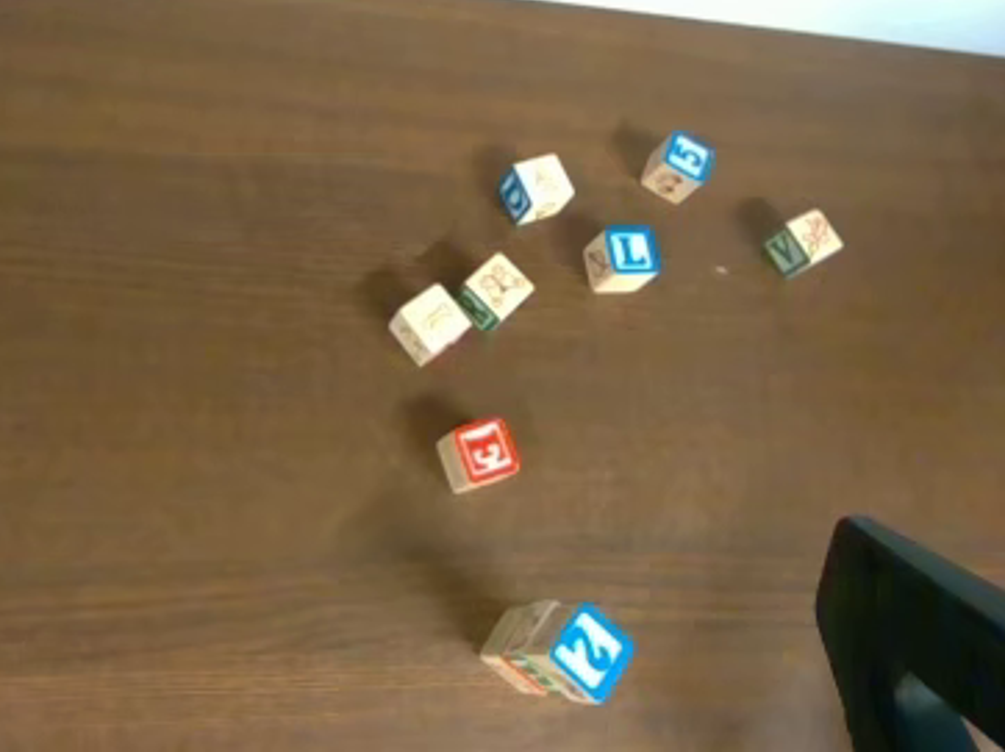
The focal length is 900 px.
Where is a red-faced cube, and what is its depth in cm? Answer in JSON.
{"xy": [478, 456], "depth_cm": 47.1}
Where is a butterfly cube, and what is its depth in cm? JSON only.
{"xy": [620, 253], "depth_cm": 53.9}
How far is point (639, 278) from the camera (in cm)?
54.5
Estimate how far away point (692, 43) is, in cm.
66.5
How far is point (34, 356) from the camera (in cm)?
47.2
